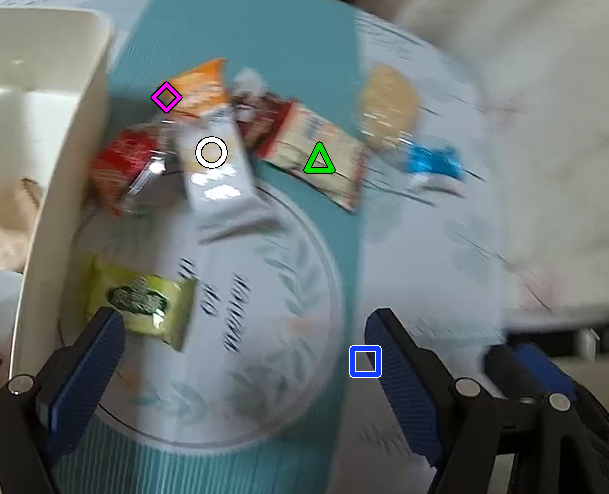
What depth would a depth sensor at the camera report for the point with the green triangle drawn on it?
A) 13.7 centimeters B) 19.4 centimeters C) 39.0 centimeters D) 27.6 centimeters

D

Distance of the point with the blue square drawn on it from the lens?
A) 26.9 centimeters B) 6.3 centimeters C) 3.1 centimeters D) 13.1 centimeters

A

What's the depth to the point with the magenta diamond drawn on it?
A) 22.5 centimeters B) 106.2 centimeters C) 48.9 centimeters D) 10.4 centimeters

A

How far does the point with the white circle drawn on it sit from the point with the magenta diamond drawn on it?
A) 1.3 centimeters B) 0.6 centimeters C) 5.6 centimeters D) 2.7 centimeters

C

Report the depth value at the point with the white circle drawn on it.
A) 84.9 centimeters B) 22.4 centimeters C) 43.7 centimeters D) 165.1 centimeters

B

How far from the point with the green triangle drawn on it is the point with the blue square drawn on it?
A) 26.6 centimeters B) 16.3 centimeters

B

